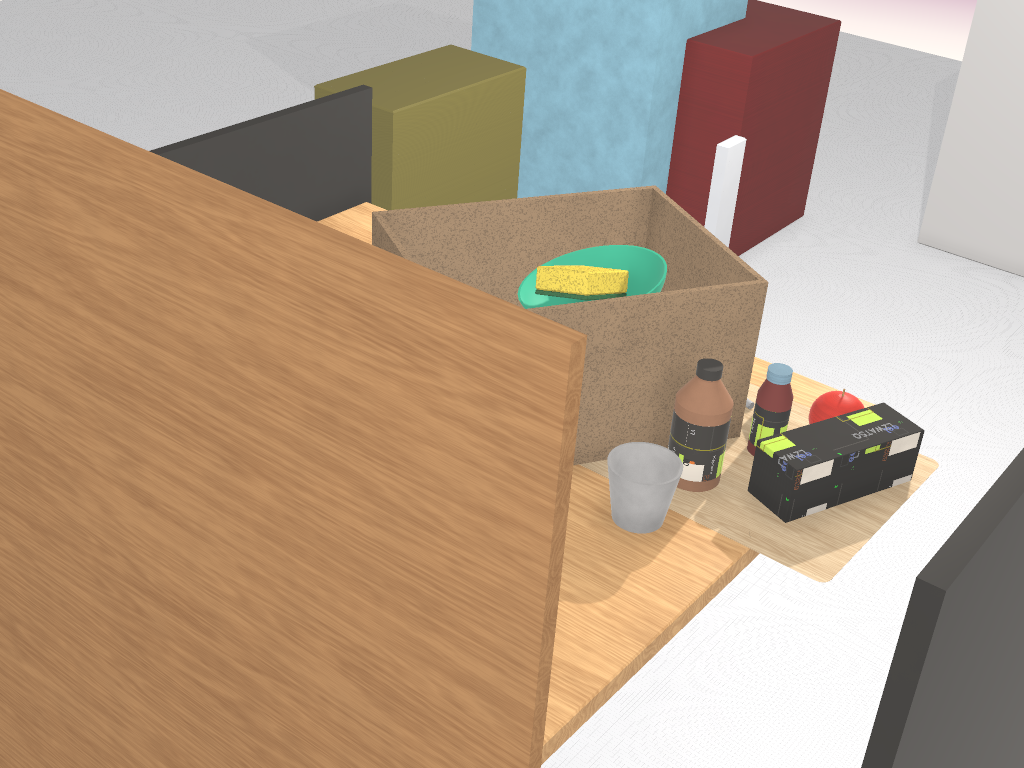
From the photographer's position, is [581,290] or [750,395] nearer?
[581,290]

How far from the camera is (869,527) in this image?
1.504 metres

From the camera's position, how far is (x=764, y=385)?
157.7cm

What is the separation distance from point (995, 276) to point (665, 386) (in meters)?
2.654

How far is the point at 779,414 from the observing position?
1.576 m

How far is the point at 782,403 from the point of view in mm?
1569

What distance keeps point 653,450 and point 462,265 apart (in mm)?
398

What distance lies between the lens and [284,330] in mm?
1133

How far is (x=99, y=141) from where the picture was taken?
3.945 ft

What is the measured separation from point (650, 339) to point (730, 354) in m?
0.119

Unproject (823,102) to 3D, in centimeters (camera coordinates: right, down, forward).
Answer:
(95.0, -85.8, 396.0)

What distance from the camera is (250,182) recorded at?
1974 mm

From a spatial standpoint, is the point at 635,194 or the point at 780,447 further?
the point at 635,194

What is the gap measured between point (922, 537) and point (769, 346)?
818 mm

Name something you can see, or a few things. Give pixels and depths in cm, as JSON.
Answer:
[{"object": "cup", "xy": [637, 498], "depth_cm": 143.1}, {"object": "sponge", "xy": [581, 282], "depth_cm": 158.2}]

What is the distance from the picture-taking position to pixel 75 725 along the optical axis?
1749mm

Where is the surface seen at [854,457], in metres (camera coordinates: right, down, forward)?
(0.397, 0.085, 1.506)
